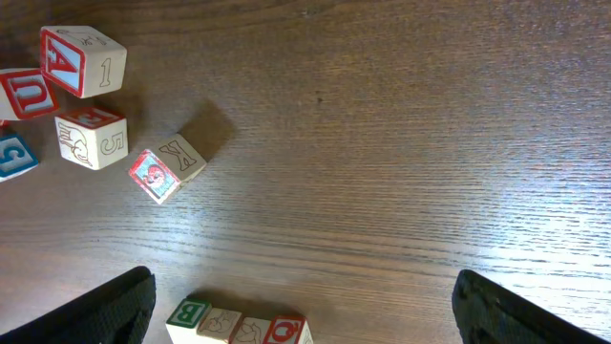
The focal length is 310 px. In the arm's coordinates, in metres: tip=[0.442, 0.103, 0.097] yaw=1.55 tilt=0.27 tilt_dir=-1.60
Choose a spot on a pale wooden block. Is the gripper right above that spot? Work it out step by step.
Pale wooden block: at (83, 57)
Where the gripper would land: (350, 160)
Gap right in the picture ≈ -0.147 m
Gap up in the picture ≈ 0.057 m
Picture right, in the arm's axes = (cos(yaw), sin(yaw)) = (cos(1.55), sin(1.55)) = (0.021, 1.000)
Picture up, in the arm's axes = (-sin(yaw), cos(yaw)) = (-1.000, 0.021)
Move = gap right × picture right + gap up × picture up = -0.147 × (0.021, 1.000) + 0.057 × (-1.000, 0.021) = (-0.060, -0.146) m
Goal = tip + move = (0.442, 0.103) + (-0.060, -0.146) = (0.382, -0.043) m
Length of the move = √((-0.060)² + (-0.146)²) = 0.158 m
Lined up (within 0.02 m)? 0.158 ≥ 0.02, so no
